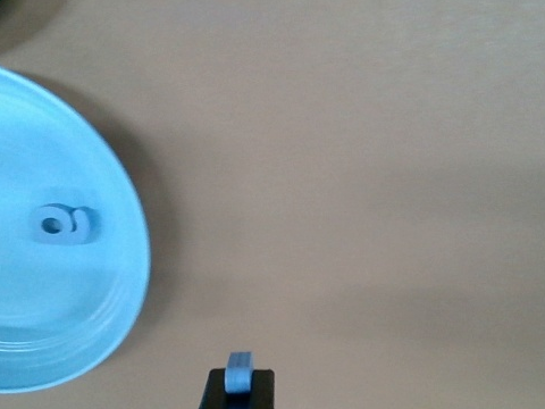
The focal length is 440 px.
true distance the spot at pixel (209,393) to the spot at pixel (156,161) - 16.3 centimeters
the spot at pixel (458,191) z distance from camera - 27.7 centimeters
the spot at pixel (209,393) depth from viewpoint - 13.6 centimeters
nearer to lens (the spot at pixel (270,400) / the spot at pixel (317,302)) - the spot at pixel (270,400)
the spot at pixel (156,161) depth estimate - 26.6 centimeters
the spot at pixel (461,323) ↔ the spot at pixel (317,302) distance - 10.2 centimeters
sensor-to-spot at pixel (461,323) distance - 29.8 centimeters
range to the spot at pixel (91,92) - 25.5 centimeters
